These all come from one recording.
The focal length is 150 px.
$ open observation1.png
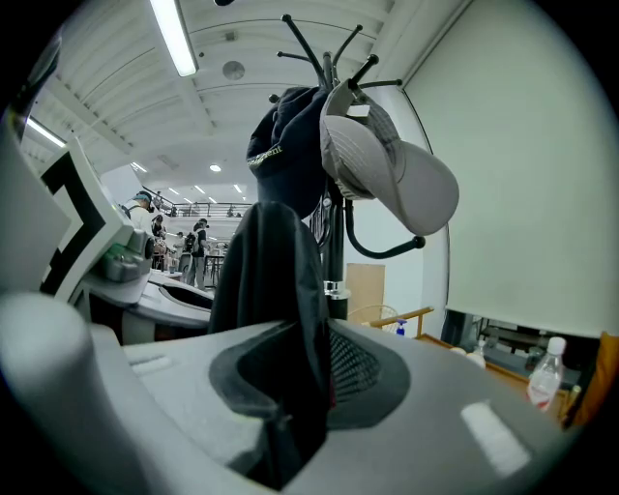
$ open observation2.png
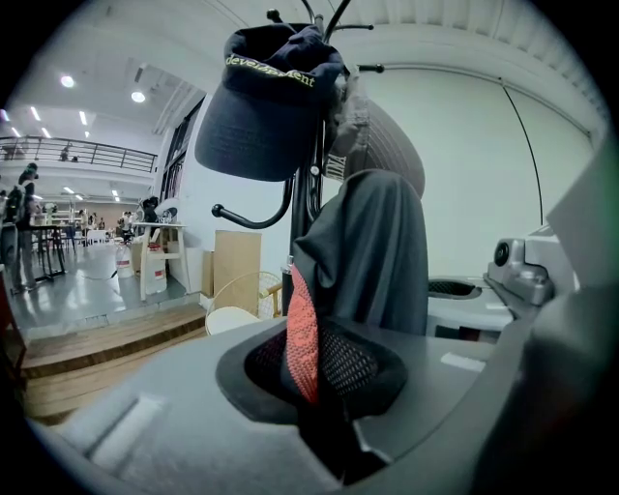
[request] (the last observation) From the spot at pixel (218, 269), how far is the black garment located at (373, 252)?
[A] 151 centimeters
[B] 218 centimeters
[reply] [A]
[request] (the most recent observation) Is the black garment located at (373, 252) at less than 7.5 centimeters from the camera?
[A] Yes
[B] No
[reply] [B]
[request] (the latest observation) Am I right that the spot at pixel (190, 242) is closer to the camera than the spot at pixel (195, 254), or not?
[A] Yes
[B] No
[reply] [B]
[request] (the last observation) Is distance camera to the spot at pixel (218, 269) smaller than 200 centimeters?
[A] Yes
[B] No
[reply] [A]
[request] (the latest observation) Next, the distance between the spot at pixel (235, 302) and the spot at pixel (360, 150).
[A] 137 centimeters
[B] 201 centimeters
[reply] [A]
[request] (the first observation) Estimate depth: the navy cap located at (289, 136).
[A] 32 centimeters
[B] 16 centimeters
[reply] [B]
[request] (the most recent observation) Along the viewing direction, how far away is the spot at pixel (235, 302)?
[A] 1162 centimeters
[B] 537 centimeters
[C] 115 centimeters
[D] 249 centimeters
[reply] [C]
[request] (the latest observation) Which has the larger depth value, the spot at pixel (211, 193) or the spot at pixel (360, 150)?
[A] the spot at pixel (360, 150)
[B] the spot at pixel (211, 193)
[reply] [B]
